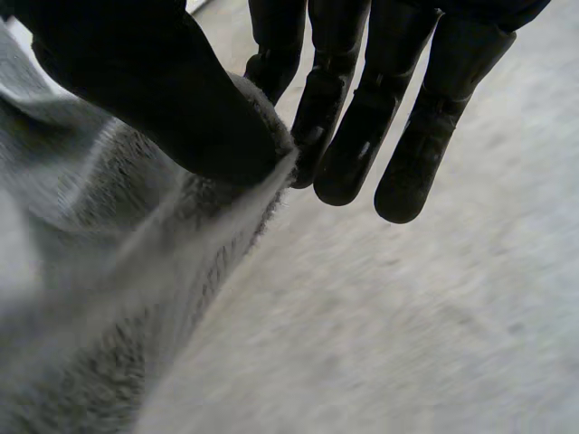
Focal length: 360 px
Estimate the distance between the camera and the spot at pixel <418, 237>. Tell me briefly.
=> Somewhere near 56.4 centimetres.
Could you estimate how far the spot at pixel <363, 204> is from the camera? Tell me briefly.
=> Roughly 60.5 centimetres.
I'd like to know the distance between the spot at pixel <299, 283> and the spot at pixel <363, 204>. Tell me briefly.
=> I get 17.1 centimetres.
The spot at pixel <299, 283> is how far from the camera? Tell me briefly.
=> Close to 56.7 centimetres.
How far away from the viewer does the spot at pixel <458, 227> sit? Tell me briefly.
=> Maybe 55.9 centimetres.
